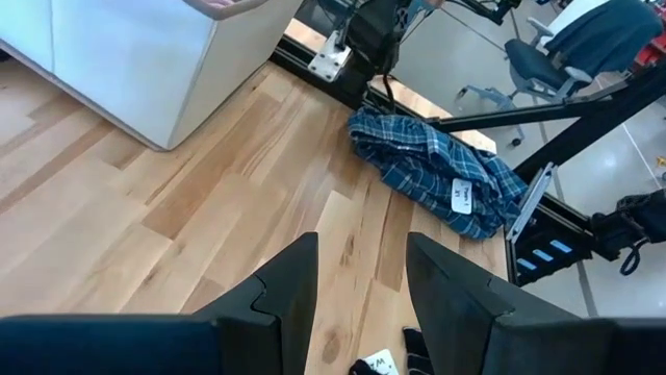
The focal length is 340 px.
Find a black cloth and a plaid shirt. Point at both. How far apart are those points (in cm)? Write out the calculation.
Black cloth: pixel (599, 43), depth ≈ 237.5 cm
Plaid shirt: pixel (419, 156), depth ≈ 50.4 cm
Gap in the image plane ≈ 202.3 cm
Depth gap = 237.5 - 50.4 = 187.1 cm
Distance = √(gap in the image plane² + depth gap²) = √(202.3² + 187.1²) = 275.6 cm
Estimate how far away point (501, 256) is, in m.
0.558
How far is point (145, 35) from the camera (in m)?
0.293
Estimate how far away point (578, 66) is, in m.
2.504
